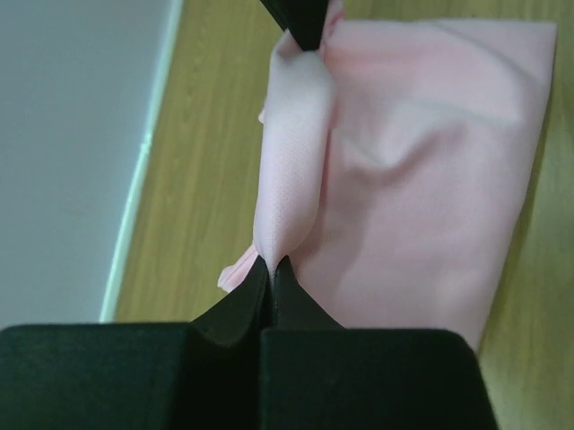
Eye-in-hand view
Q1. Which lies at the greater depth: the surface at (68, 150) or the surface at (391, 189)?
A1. the surface at (68, 150)

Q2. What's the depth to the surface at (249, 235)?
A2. 13.5 in

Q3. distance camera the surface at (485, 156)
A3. 7.5 in

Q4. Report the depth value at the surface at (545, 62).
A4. 7.9 in

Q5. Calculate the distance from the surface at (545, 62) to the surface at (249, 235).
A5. 10.1 in

